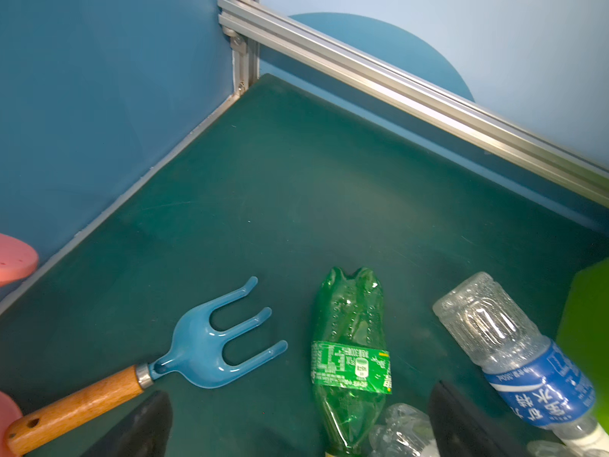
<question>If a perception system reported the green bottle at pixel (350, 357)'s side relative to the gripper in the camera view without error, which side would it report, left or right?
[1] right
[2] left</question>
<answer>1</answer>
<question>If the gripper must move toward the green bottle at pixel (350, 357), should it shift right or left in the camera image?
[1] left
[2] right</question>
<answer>2</answer>
